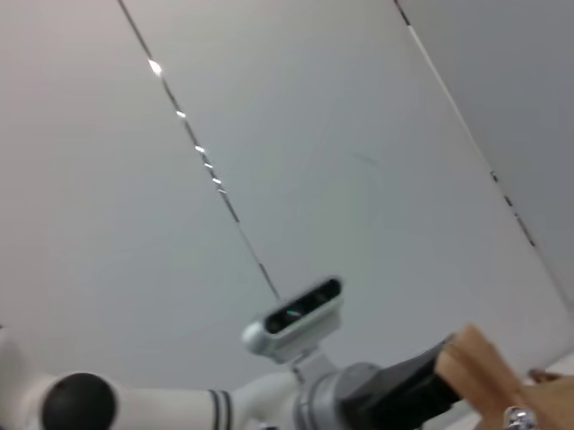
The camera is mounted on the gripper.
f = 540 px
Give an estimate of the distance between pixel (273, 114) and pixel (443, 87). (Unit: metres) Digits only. 0.292
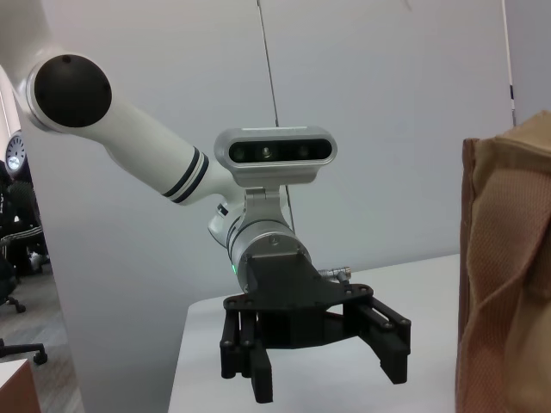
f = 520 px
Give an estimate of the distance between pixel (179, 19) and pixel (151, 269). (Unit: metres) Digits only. 0.402
